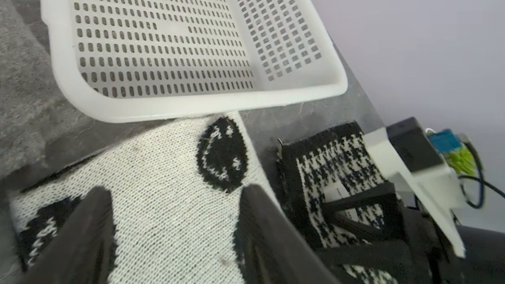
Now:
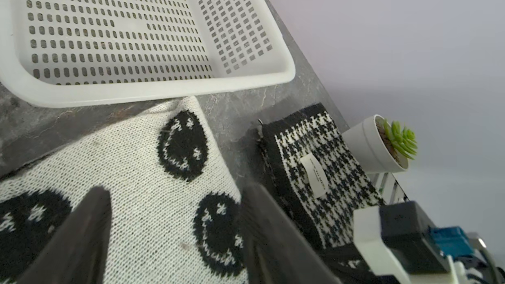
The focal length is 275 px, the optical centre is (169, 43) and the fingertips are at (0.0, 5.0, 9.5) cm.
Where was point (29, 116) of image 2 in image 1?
[69, 116]
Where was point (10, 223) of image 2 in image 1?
[53, 228]
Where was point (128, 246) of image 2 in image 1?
[167, 259]
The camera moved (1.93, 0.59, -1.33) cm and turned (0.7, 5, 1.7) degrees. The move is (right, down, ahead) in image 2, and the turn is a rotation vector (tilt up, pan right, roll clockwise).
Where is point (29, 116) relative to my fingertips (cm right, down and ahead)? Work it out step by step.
Match in image 1: (69, 116)
Lens distortion: small
Without the rotation = (69, 116) rotated by (-0.7, -5, -1.7) degrees = (43, 126)
Shift in x = 43 - 29 = 14 px
Pixels from centre = 43 - 169 = -126 px
Depth = (focal length * move right - pixels from centre * move ahead) / shift = (275 * 1.93 - (-126) * (-1.33)) / 14 = (530.75 - 167.58) / 14 = 363.17 / 14 = 25.9 cm
Right of the camera ≈ -13.2 cm
Down from the camera ≈ 6.4 cm
Offset = (right, down, depth) - fingertips = (-13.2, 6.4, 25.9) - (0.0, 5.0, 9.5) = (-13.2, 1.4, 16.4) cm
Is that point where the fingertips would close? no
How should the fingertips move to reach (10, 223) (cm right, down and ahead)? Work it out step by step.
Match in image 1: (53, 228)
Lens distortion: small
Without the rotation = (53, 228) rotated by (-0.7, -5, -1.7) degrees = (28, 245)
Shift in y = 245 - 223 = 22 px
Pixels from centre = 245 - 43 = 202 px
Depth = (focal length * move down - pixels from centre * move ahead) / shift = (275 * 0.59 - 202 * (-1.33)) / 22 = (162.25 - (-268.66)) / 22 = 430.91 / 22 = 19.6 cm
Right of the camera ≈ -11.4 cm
Down from the camera ≈ 12.0 cm
Offset = (right, down, depth) - fingertips = (-11.4, 12.0, 19.6) - (0.0, 5.0, 9.5) = (-11.4, 7.0, 10.1) cm
Is that point where the fingertips would close? no
